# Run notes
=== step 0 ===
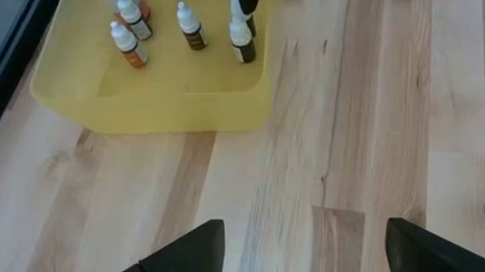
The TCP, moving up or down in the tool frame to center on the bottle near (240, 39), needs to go 5.8 centimetres up.
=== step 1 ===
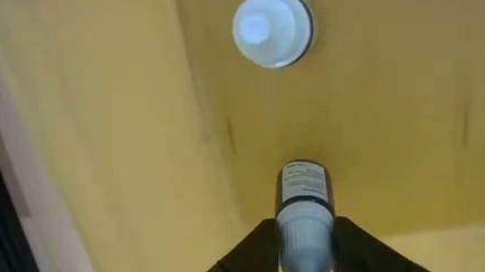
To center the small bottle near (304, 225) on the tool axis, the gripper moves 0.2 centimetres to the left and 0.9 centimetres up.
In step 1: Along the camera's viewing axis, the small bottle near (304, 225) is 9.8 centimetres out.
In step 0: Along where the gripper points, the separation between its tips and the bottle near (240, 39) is 23.6 centimetres.
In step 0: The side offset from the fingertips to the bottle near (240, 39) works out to 4.1 centimetres to the left.
